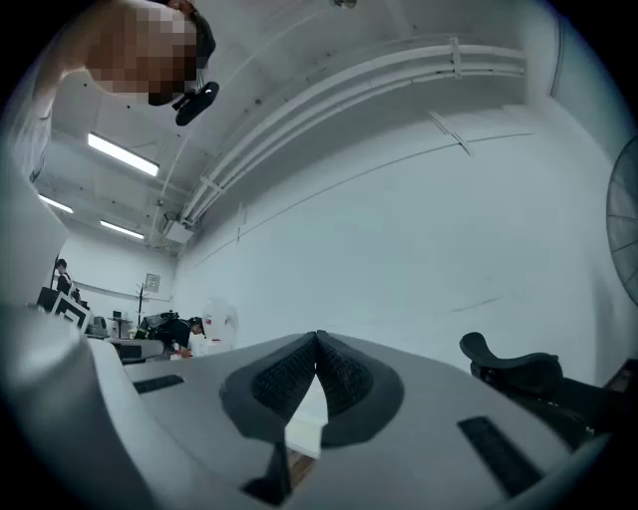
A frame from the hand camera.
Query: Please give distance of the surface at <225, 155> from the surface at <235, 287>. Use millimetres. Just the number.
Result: 1485
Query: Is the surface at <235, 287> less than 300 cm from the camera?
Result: Yes
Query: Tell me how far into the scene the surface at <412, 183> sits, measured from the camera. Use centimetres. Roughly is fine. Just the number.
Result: 88
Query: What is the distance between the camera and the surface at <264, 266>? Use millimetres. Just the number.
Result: 1379
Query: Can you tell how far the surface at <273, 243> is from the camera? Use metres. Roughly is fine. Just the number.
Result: 1.41
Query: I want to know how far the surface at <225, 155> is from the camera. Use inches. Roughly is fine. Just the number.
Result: 53
